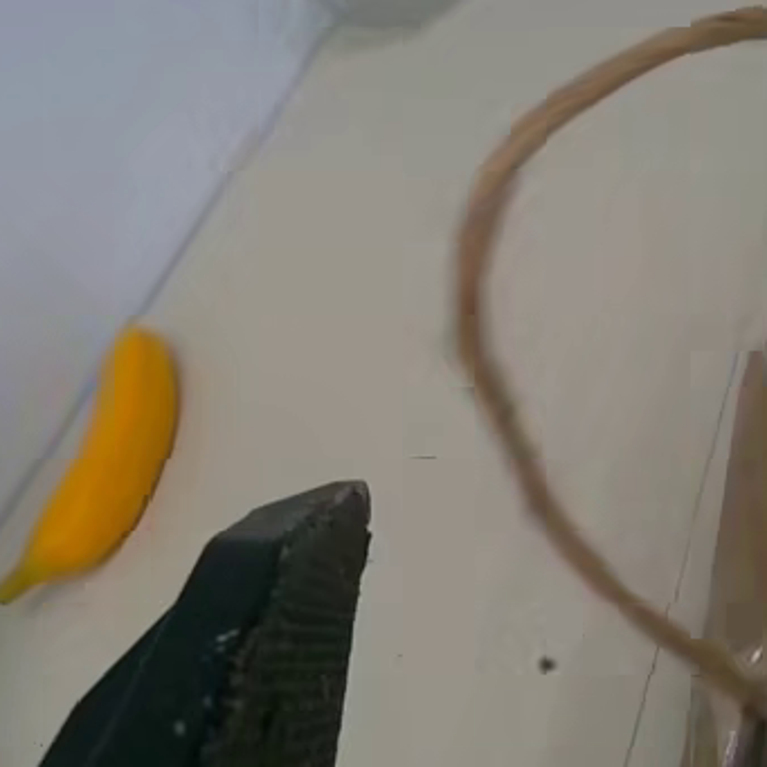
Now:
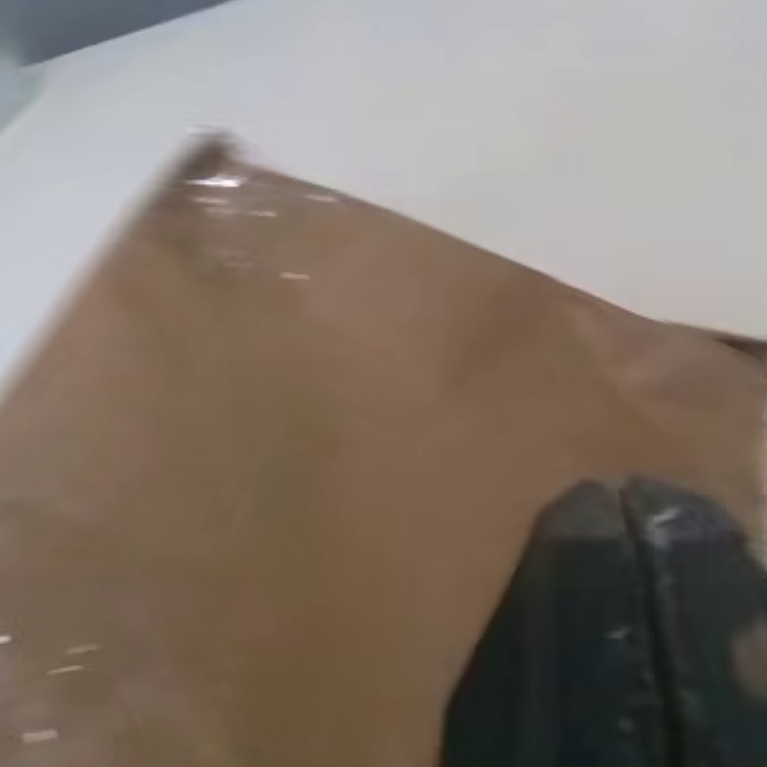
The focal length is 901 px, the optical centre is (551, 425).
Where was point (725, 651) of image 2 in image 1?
on the gripper
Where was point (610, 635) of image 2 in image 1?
on the gripper
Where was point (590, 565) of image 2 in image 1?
on the gripper
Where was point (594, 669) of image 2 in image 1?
on the gripper
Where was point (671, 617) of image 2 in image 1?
on the gripper
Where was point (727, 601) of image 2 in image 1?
on the gripper
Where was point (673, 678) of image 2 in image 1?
on the gripper
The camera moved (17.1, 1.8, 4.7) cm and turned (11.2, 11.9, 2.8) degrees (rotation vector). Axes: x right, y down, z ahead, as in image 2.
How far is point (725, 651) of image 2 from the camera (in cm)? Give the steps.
Match in image 1: it moves with the camera, so can't triangulate
Depth ≈ 6.6 cm
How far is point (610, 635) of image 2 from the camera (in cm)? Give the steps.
Match in image 1: it moves with the camera, so can't triangulate
Depth ≈ 6.6 cm
